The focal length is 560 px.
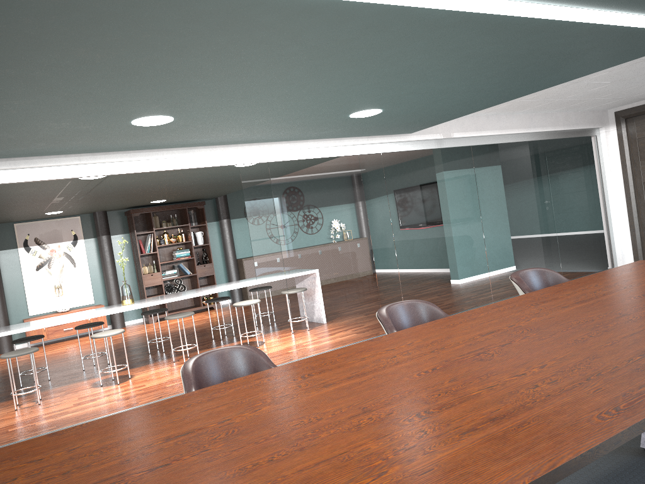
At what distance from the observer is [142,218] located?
10.0m

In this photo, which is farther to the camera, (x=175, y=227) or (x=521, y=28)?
(x=175, y=227)

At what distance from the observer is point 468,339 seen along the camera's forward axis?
2318 mm

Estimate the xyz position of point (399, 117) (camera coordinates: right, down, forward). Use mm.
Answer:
(627, -1019, 4576)

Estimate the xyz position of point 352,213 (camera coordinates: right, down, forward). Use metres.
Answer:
(0.29, -0.27, 5.39)

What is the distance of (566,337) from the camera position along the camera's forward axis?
2.12 m

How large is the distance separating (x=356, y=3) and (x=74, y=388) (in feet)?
16.6

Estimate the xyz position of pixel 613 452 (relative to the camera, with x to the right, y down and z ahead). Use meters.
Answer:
(1.37, 0.99, 2.64)

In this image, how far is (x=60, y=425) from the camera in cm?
443

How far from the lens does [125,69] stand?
2.34 m

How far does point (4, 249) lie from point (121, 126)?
6.86 m

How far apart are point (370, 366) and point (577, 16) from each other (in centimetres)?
181

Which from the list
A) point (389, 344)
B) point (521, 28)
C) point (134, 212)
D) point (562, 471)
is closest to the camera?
point (562, 471)

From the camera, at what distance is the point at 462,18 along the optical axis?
234cm

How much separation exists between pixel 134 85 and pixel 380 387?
5.78ft

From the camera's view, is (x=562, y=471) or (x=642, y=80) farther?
(x=642, y=80)

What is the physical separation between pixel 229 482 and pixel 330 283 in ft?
12.9

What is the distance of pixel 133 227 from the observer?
9.55 meters

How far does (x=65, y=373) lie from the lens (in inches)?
254

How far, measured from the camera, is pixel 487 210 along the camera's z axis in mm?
6343

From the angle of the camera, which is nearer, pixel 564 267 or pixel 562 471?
pixel 562 471

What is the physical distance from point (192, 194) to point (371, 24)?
7.07 m

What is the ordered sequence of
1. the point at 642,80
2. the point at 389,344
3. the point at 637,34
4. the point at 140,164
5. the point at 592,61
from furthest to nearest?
the point at 642,80
the point at 140,164
the point at 592,61
the point at 637,34
the point at 389,344
